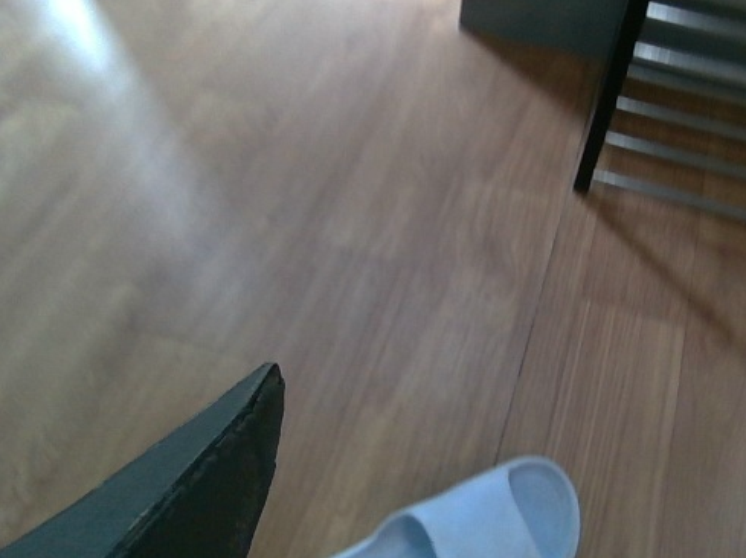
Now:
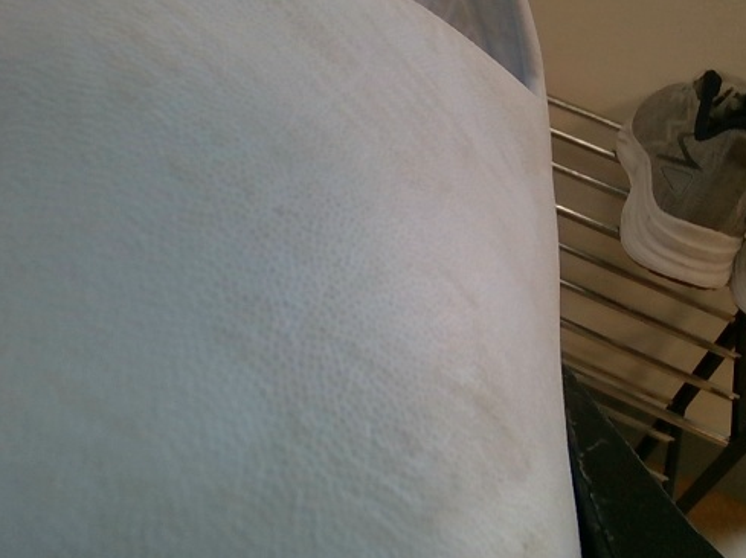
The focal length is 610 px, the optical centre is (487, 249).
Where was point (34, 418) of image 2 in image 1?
out of view
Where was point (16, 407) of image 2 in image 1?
out of view
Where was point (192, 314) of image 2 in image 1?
out of view
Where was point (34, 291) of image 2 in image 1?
out of view
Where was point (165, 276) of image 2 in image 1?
out of view
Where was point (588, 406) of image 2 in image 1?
on the gripper
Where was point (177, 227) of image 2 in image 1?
out of view
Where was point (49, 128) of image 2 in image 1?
out of view
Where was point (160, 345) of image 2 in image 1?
out of view
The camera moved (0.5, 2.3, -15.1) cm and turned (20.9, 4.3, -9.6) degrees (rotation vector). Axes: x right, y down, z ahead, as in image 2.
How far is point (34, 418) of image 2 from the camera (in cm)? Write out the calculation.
Same point in image 1: out of view, so can't triangulate
Estimated depth ≈ 5.4 cm
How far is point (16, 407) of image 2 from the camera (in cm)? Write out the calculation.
Same point in image 1: out of view, so can't triangulate
Estimated depth ≈ 5.4 cm
